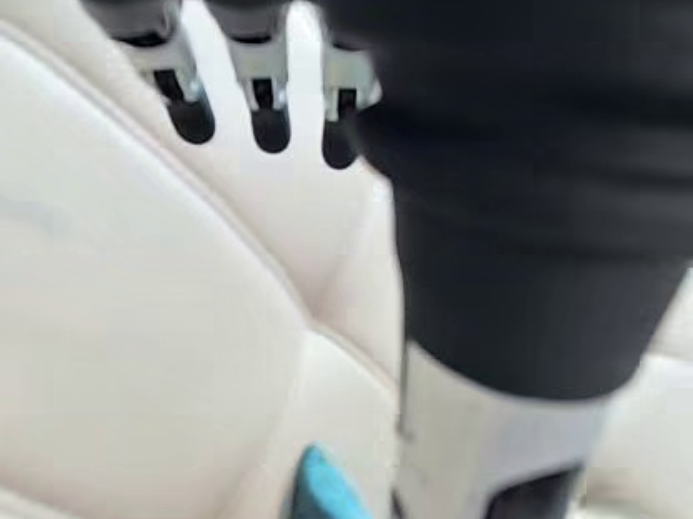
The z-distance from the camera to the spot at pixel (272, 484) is forty centimetres.
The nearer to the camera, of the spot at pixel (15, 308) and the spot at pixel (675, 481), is the spot at pixel (15, 308).
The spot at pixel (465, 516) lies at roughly eight centimetres from the camera.
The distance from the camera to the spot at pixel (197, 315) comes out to thirty-four centimetres.
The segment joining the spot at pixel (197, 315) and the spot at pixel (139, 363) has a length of five centimetres.
